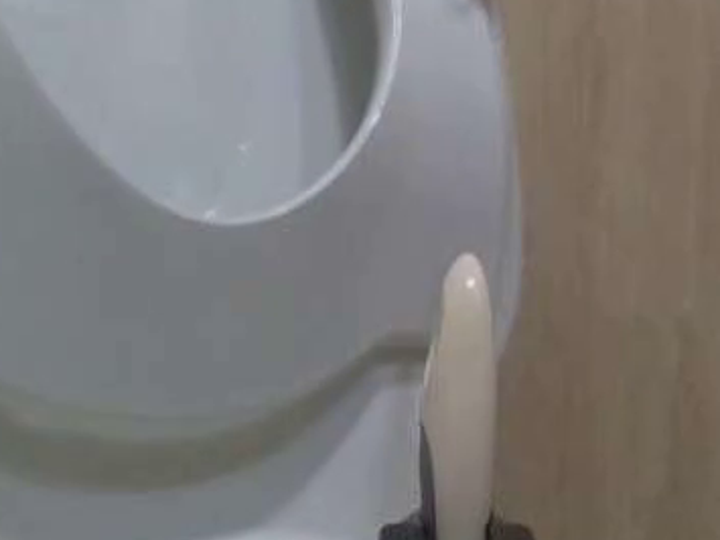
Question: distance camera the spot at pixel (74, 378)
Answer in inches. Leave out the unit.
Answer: 10.0

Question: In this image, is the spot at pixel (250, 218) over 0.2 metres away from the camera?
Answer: Yes.

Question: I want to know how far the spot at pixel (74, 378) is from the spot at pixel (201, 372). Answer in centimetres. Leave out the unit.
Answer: 4.9

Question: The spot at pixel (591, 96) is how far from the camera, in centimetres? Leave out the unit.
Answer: 66.6

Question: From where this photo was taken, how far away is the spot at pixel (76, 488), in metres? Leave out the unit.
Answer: 0.276

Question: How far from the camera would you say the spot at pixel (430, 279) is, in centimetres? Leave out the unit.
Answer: 35.5

